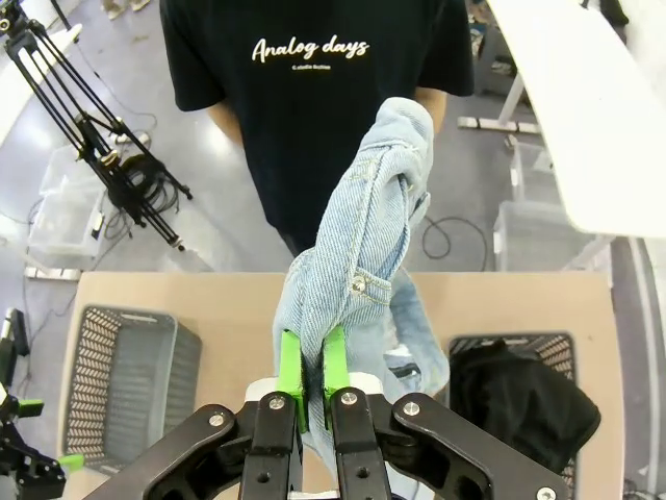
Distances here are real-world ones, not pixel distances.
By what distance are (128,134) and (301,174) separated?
112.3 centimetres

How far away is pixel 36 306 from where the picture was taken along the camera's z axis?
1.727 m

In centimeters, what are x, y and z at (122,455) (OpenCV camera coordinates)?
(-41.6, 38.9, 59.6)

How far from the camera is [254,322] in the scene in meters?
0.694

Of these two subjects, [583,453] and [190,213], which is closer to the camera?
[583,453]

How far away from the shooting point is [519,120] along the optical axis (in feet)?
6.403

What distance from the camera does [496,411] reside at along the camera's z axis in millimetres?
412

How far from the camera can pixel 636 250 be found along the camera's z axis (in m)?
1.573

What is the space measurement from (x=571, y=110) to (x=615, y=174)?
0.229m

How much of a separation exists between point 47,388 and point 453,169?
8.106 ft

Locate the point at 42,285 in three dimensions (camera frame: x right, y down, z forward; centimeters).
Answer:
(-172.8, 15.8, 177.7)

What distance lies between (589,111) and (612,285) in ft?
3.576

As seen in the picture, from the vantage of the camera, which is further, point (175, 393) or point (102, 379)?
point (102, 379)

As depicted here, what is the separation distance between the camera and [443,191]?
179.8 centimetres

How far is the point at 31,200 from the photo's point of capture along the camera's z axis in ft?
6.773

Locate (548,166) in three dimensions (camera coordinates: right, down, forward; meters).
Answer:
(1.168, -0.502, 1.768)

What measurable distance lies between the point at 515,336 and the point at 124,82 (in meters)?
3.072

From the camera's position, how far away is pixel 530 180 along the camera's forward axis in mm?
1798

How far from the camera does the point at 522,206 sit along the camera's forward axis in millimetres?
1572

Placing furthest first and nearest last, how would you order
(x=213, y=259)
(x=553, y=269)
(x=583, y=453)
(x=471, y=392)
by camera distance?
(x=213, y=259)
(x=553, y=269)
(x=583, y=453)
(x=471, y=392)

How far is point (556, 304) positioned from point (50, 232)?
2451mm

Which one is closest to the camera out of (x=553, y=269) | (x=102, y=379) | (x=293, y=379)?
(x=293, y=379)
